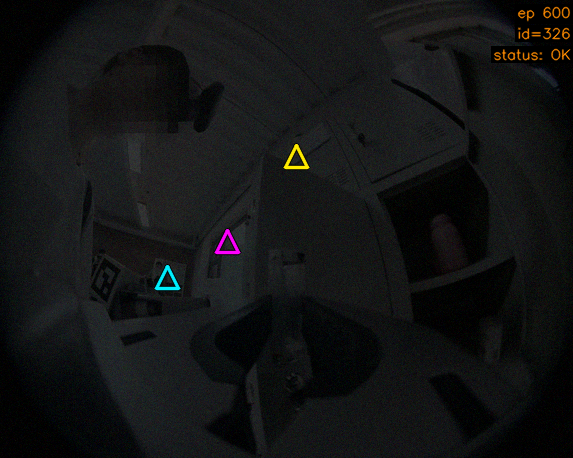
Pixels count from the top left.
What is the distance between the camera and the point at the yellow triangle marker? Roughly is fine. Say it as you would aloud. Fifty-five centimetres
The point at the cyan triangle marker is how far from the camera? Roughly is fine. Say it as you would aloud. Three hundred thirteen centimetres
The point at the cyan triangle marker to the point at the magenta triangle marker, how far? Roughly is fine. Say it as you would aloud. Two hundred forty-eight centimetres
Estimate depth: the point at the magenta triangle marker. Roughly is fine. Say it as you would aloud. Three hundred six centimetres
